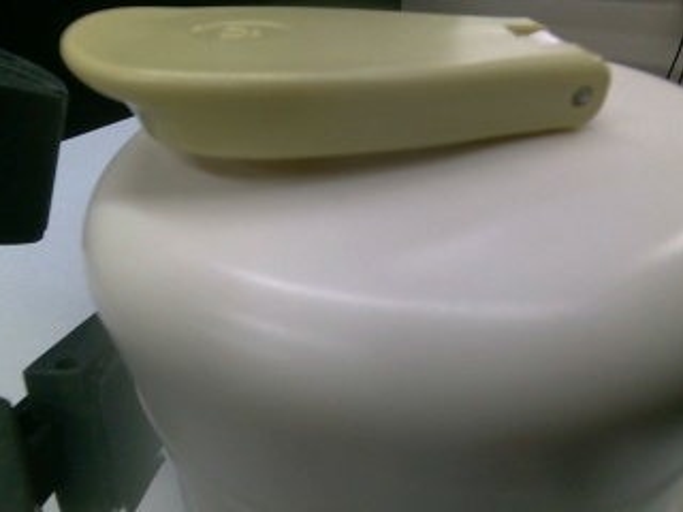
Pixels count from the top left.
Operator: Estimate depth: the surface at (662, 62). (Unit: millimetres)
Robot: 1083 mm
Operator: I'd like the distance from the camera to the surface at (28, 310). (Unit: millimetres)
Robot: 216 mm
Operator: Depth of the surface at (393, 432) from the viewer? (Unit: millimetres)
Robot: 44 mm
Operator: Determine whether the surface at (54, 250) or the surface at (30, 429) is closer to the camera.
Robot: The surface at (30, 429)
